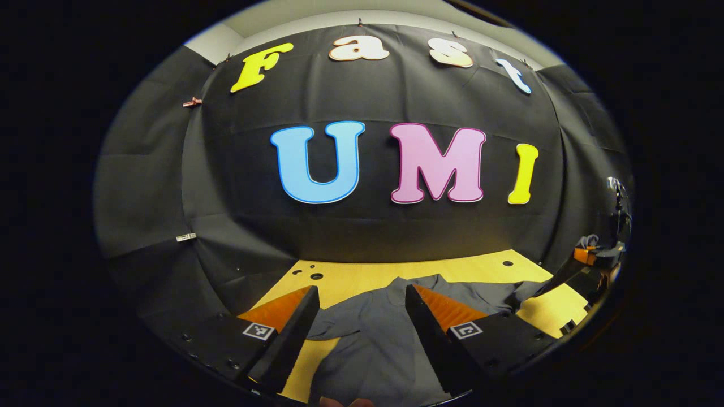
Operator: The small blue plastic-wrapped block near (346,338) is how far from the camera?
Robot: I can't spot any small blue plastic-wrapped block.
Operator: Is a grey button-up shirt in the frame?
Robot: Yes
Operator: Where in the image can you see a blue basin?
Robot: I don't see any blue basin in this image.
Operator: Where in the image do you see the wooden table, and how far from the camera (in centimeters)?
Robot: (350,277), 64.7 centimeters
